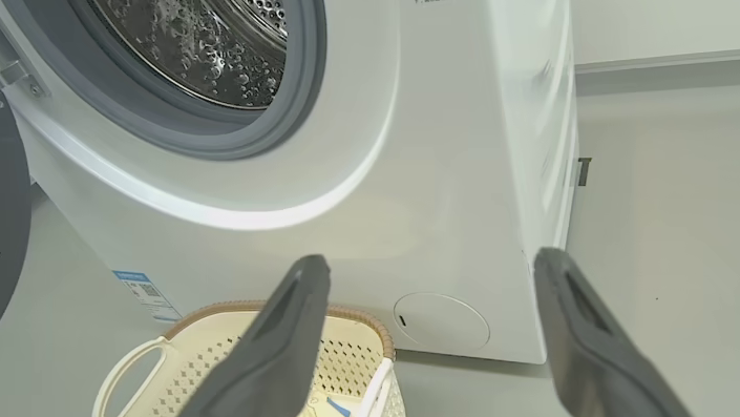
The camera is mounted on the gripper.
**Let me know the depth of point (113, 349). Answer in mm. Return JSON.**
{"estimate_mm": 844}

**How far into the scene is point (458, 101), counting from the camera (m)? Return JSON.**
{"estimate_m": 0.373}

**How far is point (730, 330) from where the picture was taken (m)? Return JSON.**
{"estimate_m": 0.536}

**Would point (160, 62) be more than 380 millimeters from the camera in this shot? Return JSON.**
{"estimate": true}

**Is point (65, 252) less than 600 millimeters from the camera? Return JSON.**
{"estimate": false}

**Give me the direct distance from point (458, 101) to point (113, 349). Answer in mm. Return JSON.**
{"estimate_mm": 713}

